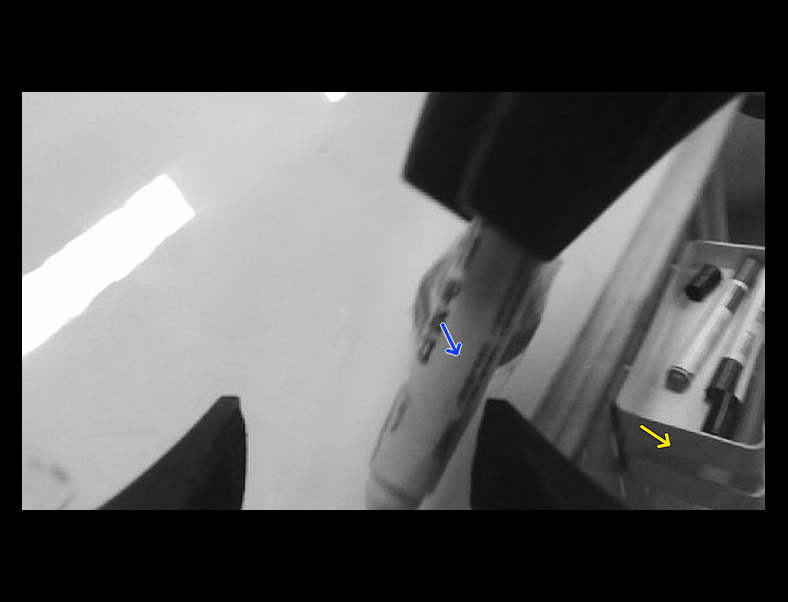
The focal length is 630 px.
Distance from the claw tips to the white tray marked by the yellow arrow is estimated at thirty-five centimetres.
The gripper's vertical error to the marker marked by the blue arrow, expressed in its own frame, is one centimetre up.
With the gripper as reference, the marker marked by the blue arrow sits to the right.
